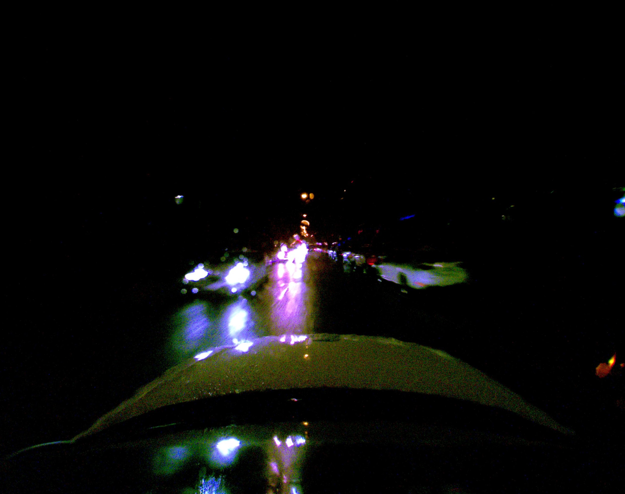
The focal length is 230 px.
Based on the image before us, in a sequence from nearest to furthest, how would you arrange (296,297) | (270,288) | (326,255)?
1. (296,297)
2. (270,288)
3. (326,255)

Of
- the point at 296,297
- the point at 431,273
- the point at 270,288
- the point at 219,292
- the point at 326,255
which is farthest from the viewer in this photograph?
the point at 326,255

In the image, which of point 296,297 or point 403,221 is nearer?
point 296,297

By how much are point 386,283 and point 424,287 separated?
2.84m

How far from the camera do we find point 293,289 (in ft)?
27.1

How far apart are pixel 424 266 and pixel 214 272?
6455 millimetres

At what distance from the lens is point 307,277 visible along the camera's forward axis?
11.6 meters

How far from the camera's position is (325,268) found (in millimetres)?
16750

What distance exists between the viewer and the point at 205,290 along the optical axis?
7.44 m

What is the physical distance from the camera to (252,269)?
8.22 metres

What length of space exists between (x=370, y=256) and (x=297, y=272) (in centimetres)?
436

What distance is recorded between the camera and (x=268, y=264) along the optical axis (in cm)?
1068

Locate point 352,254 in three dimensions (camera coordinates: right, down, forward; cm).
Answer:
(285, 70, 1857)

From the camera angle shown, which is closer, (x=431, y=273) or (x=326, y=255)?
(x=431, y=273)

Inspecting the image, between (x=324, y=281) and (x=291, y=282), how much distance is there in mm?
1452

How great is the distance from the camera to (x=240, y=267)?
803cm

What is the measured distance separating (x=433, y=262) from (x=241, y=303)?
6.08 m

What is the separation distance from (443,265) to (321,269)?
9744 mm

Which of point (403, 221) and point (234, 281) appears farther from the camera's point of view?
point (403, 221)

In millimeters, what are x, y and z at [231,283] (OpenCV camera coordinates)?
(-2796, 1220, 7632)

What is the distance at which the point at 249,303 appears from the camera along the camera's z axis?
6464 millimetres

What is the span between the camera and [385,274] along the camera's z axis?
920 centimetres

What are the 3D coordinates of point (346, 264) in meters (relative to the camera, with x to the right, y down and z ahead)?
(2.35, 1.52, 18.70)
